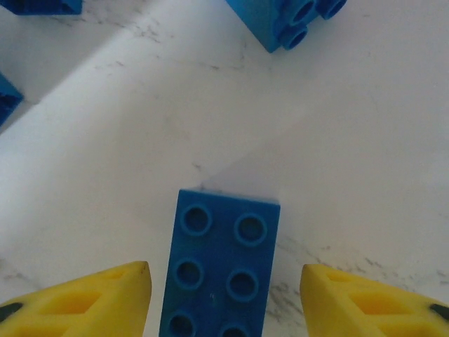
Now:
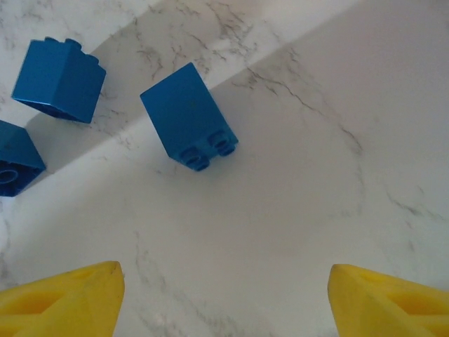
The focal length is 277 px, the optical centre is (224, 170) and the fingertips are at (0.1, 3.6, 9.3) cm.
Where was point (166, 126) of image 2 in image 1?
out of view
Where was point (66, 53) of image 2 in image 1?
out of view
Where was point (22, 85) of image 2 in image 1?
out of view
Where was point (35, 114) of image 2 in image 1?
out of view
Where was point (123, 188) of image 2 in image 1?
[160, 104]
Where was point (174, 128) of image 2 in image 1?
out of view
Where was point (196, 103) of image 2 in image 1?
out of view
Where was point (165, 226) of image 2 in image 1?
[242, 146]
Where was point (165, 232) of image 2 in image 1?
[244, 155]
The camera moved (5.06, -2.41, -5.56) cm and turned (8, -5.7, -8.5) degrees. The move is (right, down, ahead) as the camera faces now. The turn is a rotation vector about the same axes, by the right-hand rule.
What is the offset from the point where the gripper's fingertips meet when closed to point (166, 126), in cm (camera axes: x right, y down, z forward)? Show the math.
Same point in image 1: out of view, so can't triangulate
Depth by eye ~ 13.2 cm
Right of the camera = (x - centre x) * depth / focal length = (166 - 224) * 13.2 / 277 = -2.8 cm
Down from the camera = (y - centre y) * depth / focal length = (126 - 170) * 13.2 / 277 = -2.1 cm
From the fingertips = (right, down, depth) - fingertips = (-2.8, -2.1, 13.2) - (0.1, 3.6, 9.3) = (-2.9, -5.7, 3.9) cm
Between the fingers? no
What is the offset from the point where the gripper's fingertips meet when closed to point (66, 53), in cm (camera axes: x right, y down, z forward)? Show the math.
Same point in image 1: out of view, so can't triangulate
Depth by eye ~ 15.7 cm
Right of the camera ~ -9.0 cm
Down from the camera ~ -6.8 cm
From the fingertips = (right, down, depth) - fingertips = (-9.0, -6.8, 15.7) - (0.1, 3.6, 9.3) = (-9.1, -10.4, 6.4) cm
Between the fingers? no
